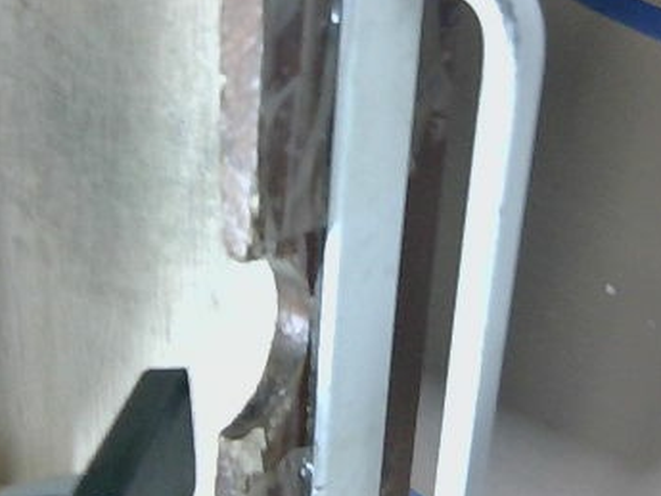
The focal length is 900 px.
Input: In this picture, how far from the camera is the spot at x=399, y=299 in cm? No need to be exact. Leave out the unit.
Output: 20
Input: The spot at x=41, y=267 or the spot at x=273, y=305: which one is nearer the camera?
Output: spot at x=273, y=305
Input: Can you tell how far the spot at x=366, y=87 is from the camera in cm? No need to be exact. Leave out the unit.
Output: 17
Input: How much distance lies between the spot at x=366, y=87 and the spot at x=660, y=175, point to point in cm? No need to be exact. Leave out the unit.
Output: 17
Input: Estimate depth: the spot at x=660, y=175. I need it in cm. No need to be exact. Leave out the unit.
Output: 29
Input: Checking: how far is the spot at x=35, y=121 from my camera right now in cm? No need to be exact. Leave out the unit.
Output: 29
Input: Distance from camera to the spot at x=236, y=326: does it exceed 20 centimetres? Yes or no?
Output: Yes.
